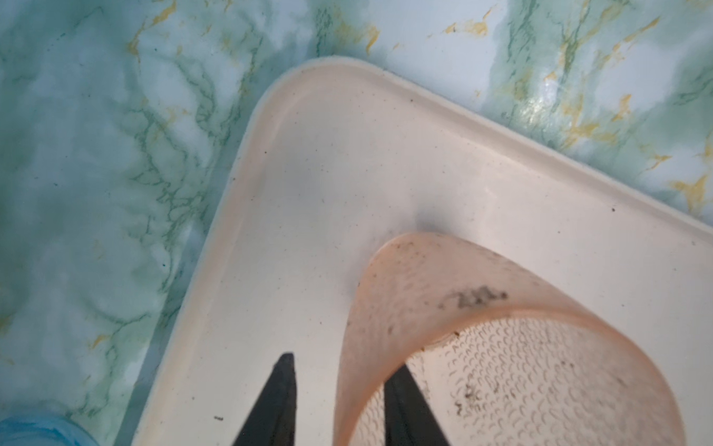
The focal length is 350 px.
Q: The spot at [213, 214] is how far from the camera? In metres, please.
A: Estimated at 0.145m.
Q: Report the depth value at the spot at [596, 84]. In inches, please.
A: 5.6in or so.
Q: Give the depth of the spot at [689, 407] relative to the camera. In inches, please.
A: About 7.2in.
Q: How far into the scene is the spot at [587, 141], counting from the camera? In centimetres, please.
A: Roughly 14.8cm from the viewpoint.
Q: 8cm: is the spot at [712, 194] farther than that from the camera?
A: Yes
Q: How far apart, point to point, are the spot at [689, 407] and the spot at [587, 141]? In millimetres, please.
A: About 128mm apart.
